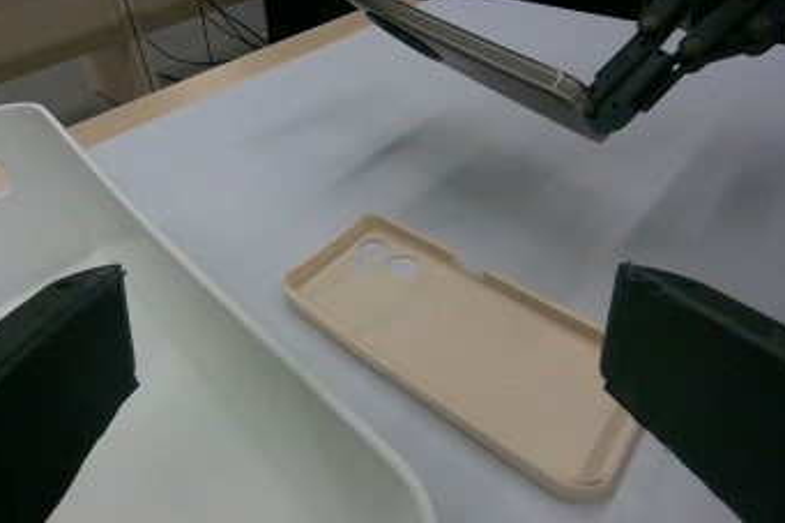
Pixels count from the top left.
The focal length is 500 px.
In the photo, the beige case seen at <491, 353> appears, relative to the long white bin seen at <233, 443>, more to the right.
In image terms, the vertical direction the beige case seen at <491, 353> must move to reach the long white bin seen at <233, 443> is down.
